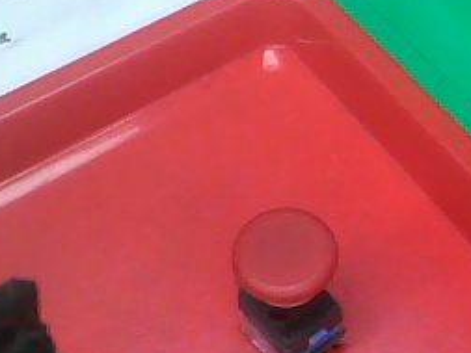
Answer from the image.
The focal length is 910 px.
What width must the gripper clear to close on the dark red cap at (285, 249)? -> 36 mm
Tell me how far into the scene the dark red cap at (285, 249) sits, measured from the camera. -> 319 mm
